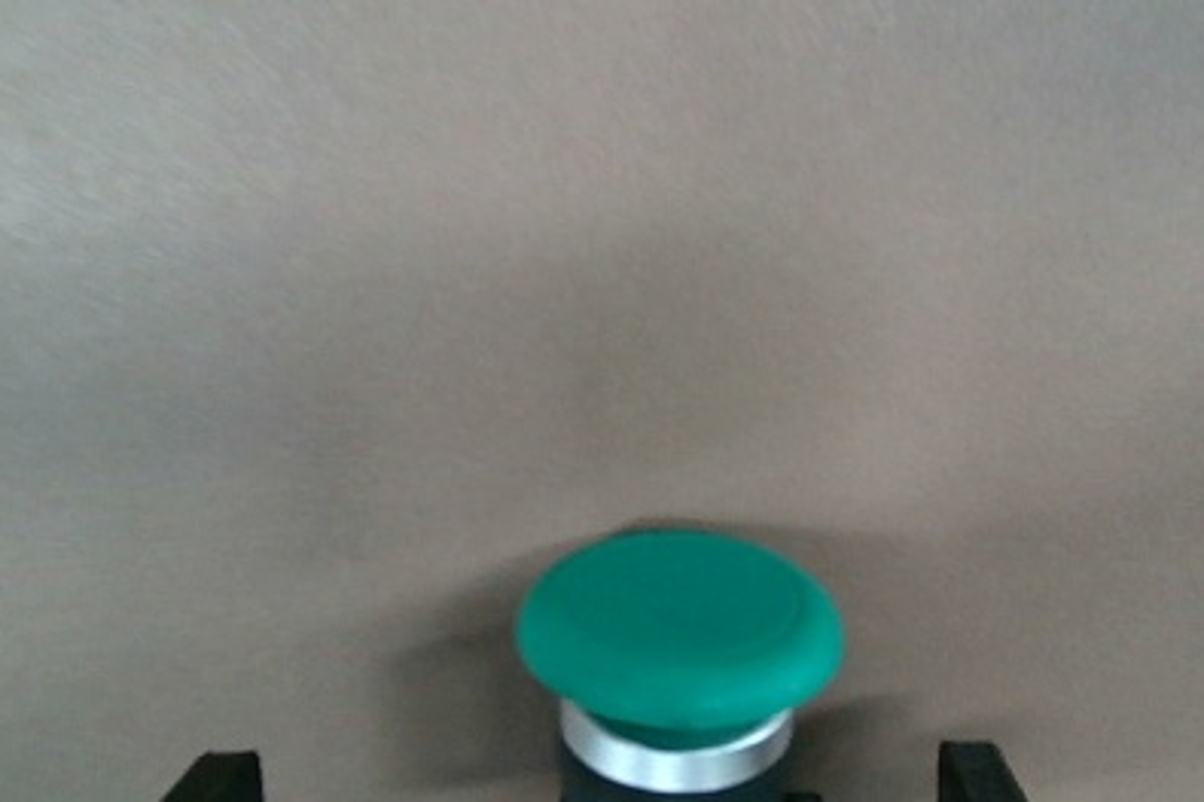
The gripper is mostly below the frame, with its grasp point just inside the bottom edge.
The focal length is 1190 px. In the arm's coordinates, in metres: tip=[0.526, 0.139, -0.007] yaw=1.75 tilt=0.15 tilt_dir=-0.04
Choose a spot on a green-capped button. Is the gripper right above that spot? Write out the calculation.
Green-capped button: pixel (675, 635)
Where the gripper would land: (605, 777)
Offset right in the image ≈ 0.011 m
Offset up in the image ≈ 0.033 m
Image right, in the arm's axes = (cos(yaw), sin(yaw)) = (cos(1.75), sin(1.75)) = (-0.178, 0.984)
Image up, in the arm's axes = (-sin(yaw), cos(yaw)) = (-0.984, -0.178)
Move = offset right * image right + offset up * image up = 0.011 * (-0.178, 0.984) + 0.033 * (-0.984, -0.178) = (-0.034, 0.005) m
Goal = tip + move = (0.526, 0.139) + (-0.034, 0.005) = (0.492, 0.144) m
Length of the move = sqrt((-0.034)^2 + 0.005^2) = 0.034 m
Lined up (within 0.02 m)? 0.034 >= 0.02, so no
